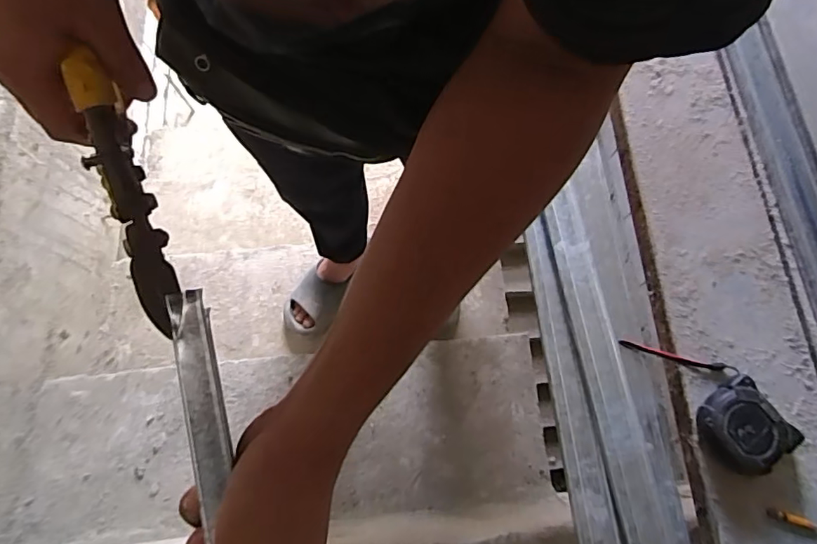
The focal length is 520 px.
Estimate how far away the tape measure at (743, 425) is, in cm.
54.5
